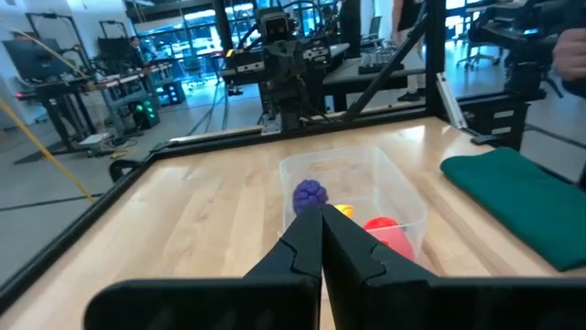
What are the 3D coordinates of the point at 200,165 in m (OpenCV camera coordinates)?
(-0.220, -0.006, 0.683)

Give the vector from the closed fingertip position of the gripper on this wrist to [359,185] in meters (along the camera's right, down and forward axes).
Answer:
(0.093, 0.010, 0.370)

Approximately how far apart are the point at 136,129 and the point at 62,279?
16.006ft

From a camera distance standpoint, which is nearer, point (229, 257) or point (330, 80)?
point (229, 257)

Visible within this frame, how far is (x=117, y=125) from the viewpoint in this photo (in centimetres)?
433.7

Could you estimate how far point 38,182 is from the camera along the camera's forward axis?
10.828ft

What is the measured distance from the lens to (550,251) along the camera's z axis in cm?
29.0

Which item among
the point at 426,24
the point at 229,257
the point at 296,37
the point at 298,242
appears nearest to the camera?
the point at 298,242

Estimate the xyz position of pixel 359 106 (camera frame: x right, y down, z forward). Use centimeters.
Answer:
(15.9, -15.2, 74.0)

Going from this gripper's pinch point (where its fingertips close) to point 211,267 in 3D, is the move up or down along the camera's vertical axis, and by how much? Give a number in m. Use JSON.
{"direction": "down", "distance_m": 0.103}

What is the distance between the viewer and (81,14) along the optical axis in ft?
13.655

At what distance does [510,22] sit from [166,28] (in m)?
4.959

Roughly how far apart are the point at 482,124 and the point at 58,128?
16.180 feet

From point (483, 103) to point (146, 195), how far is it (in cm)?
81.5

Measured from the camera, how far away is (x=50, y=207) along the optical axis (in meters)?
2.678

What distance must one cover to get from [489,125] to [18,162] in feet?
18.316

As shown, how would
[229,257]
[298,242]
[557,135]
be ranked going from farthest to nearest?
[557,135]
[229,257]
[298,242]

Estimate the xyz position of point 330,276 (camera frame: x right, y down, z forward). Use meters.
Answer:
(0.010, 0.032, 0.087)

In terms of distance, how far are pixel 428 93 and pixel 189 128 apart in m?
4.143

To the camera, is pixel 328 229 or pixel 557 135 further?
pixel 557 135

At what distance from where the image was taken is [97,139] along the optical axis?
13.375ft

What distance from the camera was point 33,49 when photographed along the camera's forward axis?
3469mm

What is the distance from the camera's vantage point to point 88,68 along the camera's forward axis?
3.860 metres

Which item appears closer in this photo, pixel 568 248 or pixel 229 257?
pixel 568 248

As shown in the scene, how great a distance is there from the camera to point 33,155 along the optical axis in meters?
4.367

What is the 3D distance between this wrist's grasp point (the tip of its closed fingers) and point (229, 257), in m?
0.299

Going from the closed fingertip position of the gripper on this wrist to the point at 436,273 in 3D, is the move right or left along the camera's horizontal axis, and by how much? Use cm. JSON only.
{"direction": "right", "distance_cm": 13.4}
